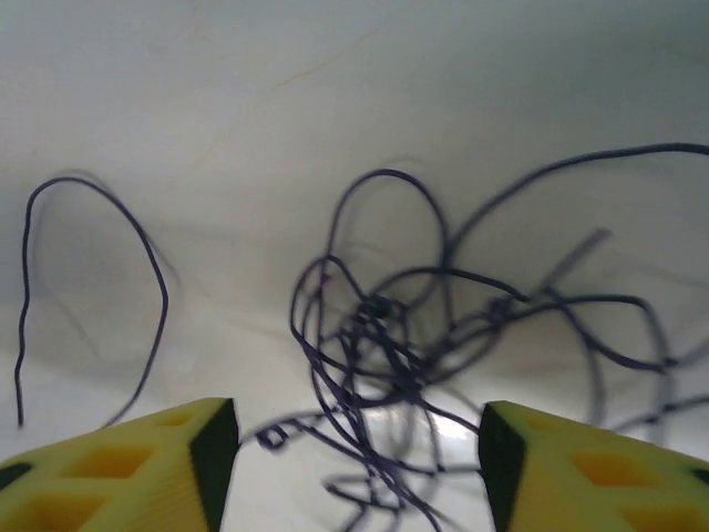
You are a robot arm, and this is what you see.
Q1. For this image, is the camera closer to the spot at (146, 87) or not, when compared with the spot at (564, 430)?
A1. no

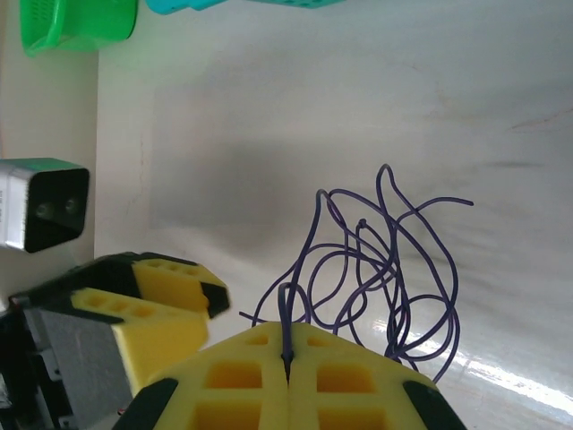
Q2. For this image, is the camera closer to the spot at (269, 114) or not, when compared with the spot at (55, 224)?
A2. no

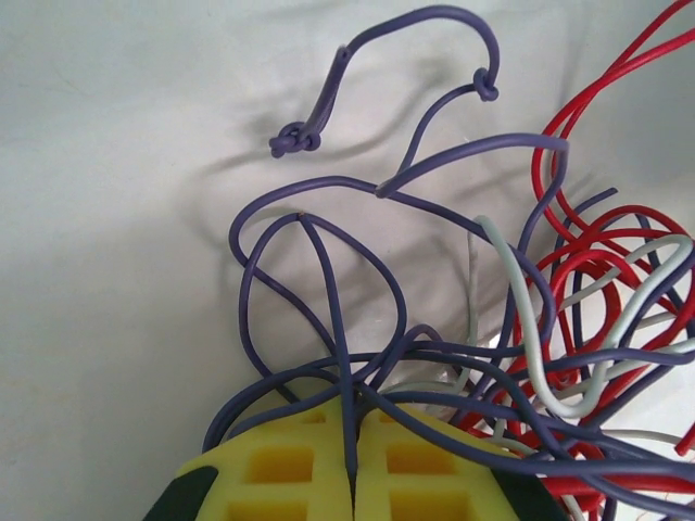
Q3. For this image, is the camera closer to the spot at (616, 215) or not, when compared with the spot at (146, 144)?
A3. no

